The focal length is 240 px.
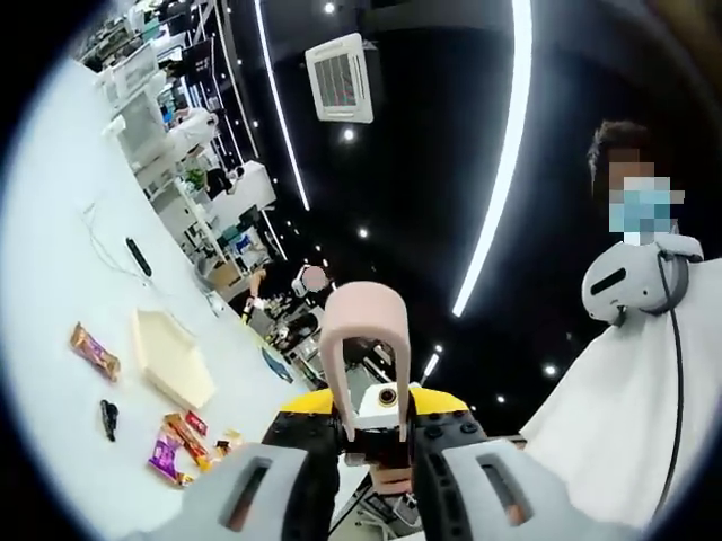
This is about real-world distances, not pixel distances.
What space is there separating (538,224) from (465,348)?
2509mm

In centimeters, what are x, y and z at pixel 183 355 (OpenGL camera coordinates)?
(-38.7, -16.3, -36.7)

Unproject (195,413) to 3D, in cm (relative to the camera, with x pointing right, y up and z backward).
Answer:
(-29.8, -23.4, -28.0)

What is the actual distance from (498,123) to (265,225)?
5526 mm

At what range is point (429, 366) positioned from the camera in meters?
4.765

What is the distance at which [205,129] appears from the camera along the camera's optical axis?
148.5 cm

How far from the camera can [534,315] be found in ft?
7.165

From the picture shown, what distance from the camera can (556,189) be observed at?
4.319ft

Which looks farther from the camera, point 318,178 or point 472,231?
point 318,178

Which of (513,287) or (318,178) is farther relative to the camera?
(318,178)

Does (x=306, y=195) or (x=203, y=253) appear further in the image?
(x=306, y=195)

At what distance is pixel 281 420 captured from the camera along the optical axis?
73mm

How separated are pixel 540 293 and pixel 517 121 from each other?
1717 mm

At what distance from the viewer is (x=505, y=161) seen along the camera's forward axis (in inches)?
49.42

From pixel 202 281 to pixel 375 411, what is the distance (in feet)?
2.993

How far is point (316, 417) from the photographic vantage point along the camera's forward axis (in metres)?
0.077

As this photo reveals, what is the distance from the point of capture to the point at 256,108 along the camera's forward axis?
3672 millimetres

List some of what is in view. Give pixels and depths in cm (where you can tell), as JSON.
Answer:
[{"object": "white cable", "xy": [116, 268]}, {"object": "cream hexagonal tray", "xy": [172, 355], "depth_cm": 32.6}]
